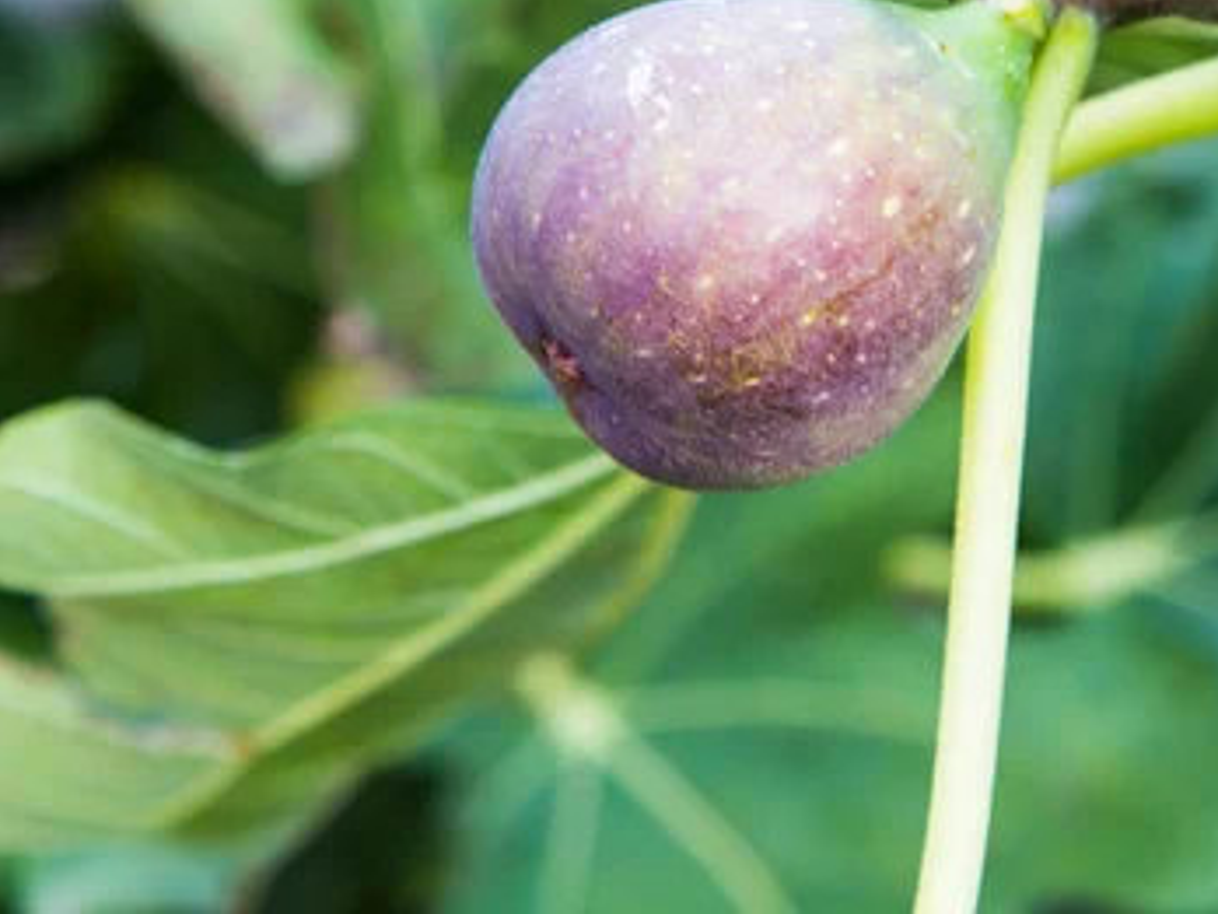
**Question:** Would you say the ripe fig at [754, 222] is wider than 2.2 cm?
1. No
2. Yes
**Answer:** 2. Yes

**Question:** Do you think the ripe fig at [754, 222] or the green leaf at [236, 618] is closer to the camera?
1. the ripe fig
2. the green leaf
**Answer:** 1. the ripe fig

